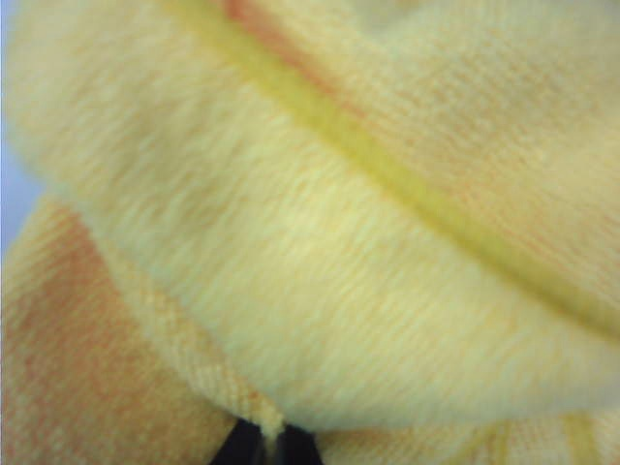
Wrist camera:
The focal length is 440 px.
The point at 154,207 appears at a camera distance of 94 millimetres.
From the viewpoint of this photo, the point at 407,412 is 96 millimetres away.
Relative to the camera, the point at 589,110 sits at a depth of 103 millimetres.
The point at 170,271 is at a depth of 96 millimetres.
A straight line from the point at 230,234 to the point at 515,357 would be 69 millimetres long.
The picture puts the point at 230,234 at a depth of 95 millimetres.
